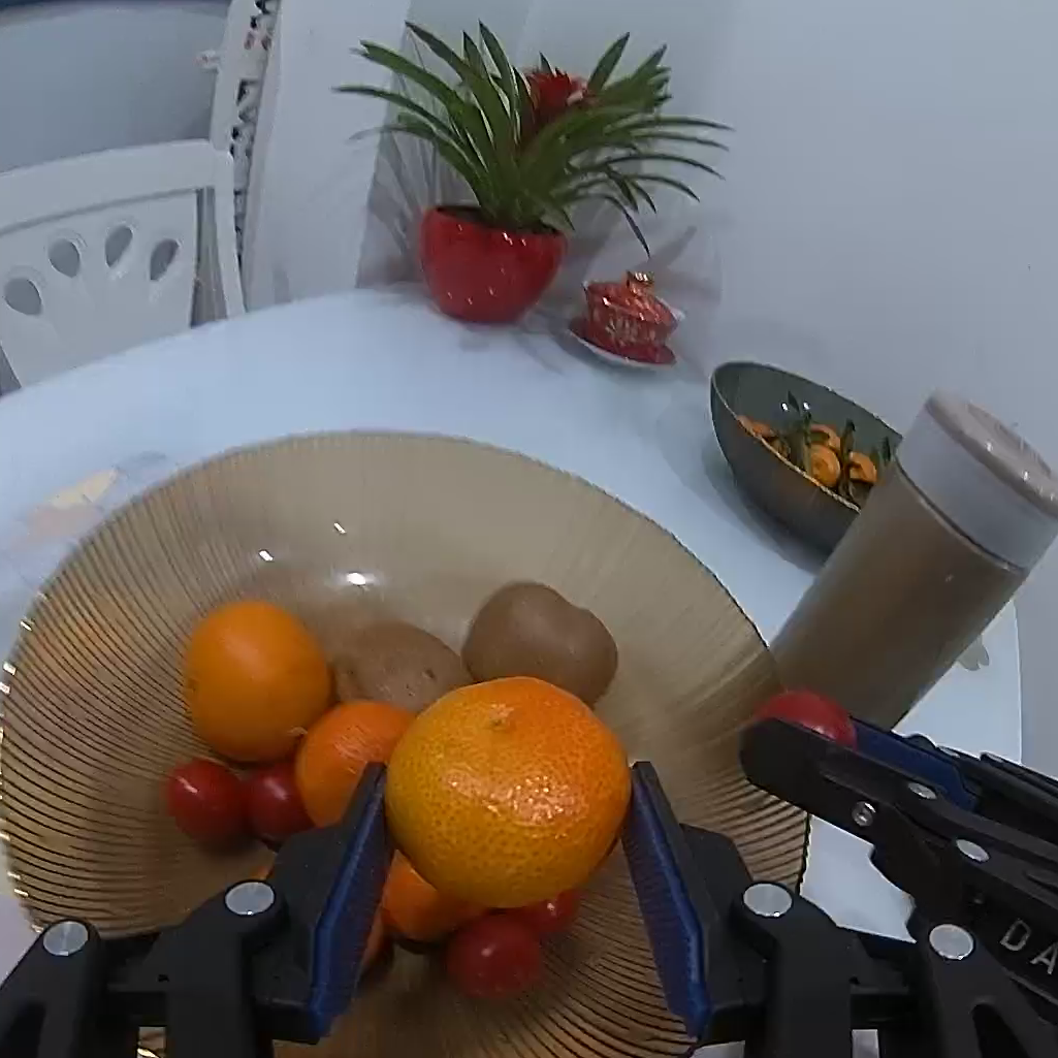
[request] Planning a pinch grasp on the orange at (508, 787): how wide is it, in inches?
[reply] 1.6 inches
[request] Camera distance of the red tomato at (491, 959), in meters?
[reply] 0.171 meters
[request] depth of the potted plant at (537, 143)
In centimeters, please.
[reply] 46.5 centimeters
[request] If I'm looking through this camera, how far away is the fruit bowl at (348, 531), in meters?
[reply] 0.279 meters
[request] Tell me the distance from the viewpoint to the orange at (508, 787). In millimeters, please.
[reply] 99 millimeters
